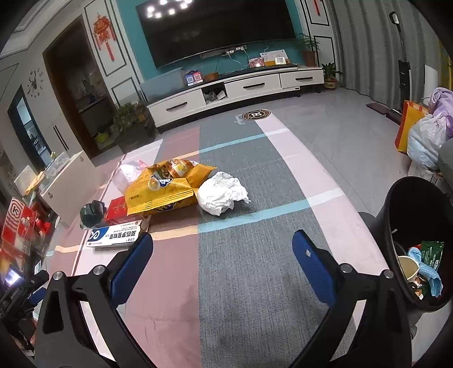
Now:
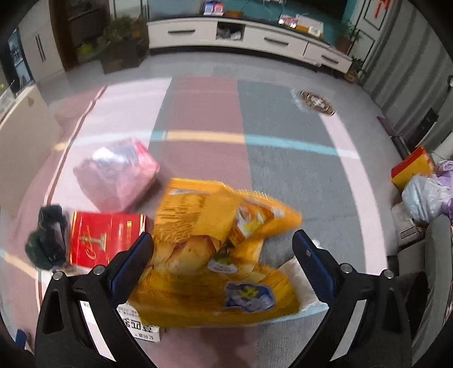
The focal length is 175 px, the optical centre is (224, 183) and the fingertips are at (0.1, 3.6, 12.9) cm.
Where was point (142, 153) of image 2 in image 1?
[142, 164]
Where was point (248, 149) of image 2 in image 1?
[200, 155]
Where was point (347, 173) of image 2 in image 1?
[272, 141]
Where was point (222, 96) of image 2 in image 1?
[190, 137]
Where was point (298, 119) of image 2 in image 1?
[237, 129]
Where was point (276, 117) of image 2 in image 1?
[220, 134]
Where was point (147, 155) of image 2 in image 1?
[144, 164]
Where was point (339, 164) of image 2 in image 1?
[266, 140]
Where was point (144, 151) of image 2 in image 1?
[143, 163]
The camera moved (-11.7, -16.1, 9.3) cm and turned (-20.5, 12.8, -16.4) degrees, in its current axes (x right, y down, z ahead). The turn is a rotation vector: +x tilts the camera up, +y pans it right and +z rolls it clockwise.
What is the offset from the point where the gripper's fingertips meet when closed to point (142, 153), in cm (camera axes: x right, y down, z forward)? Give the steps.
Same point in image 1: (142, 164)
Lens distortion: too large to triangulate
Depth by eye ~ 13.4 cm
Right of the camera ~ -6.9 cm
Down from the camera ~ -2.5 cm
Offset = (right, down, depth) - fingertips = (-6.9, -2.5, 13.4) - (0.1, 3.6, 12.9) = (-7.0, -6.1, 0.5) cm
Would the fingertips close on that exact spot? no
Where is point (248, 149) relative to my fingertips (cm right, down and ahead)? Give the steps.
Same point in image 1: (200, 155)
Lens distortion: small
Without the rotation = (200, 155) rotated by (20.5, -12.8, 16.4) degrees = (173, 67)
Disparity in y = 67 - 149 = -82 px
Pixels from centre = 67 - 183 = -116 px
Depth = (focal length * move down - pixels from centre * move ahead) / disparity = (175 * (-16.1) - (-116) * 9.3) / (-82) = (-2817.5 - (-1078.8)) / (-82) = -1738.7 / (-82) = 21.2 cm
Right of the camera ~ 3.0 cm
Down from the camera ~ -4.3 cm
Offset = (right, down, depth) - fingertips = (3.0, -4.3, 21.2) - (0.1, 3.6, 12.9) = (2.9, -7.9, 8.3) cm
Would the fingertips close on that exact spot? no
